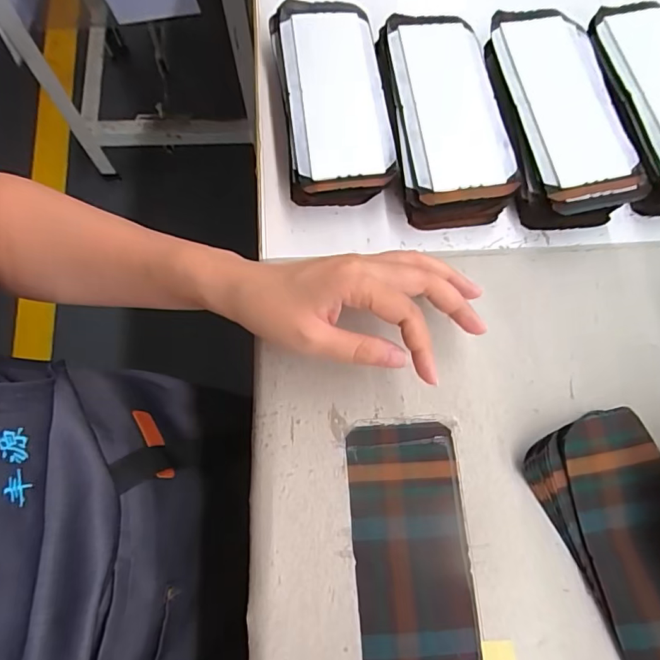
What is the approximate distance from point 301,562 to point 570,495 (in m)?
0.175

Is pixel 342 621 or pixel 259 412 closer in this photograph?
pixel 342 621

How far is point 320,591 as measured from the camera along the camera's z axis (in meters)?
0.274

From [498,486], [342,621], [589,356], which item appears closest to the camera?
[342,621]

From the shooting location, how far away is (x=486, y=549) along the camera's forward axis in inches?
11.11

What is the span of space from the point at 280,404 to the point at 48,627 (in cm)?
18.7

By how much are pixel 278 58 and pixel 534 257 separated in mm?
248

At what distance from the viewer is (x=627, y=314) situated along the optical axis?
340 mm

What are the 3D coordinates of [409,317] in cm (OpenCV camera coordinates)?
(4.7, -0.6, 27.5)

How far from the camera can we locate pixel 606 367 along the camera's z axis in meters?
0.325

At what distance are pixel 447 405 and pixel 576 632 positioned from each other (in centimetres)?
15.6

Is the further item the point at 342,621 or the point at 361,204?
the point at 361,204

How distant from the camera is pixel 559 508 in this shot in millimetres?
288

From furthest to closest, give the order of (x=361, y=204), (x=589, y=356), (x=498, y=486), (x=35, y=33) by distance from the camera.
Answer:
(x=35, y=33), (x=361, y=204), (x=589, y=356), (x=498, y=486)

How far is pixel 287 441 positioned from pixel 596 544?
0.205m

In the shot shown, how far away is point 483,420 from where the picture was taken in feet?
1.029

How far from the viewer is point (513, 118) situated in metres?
0.371

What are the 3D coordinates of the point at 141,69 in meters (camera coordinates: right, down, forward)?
(-0.489, -0.669, 1.289)

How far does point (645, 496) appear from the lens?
0.932 feet

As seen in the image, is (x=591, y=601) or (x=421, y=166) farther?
(x=421, y=166)

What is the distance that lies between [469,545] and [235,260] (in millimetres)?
238

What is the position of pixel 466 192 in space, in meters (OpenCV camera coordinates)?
(0.097, -0.095, 0.337)

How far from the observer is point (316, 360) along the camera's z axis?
32.4 centimetres
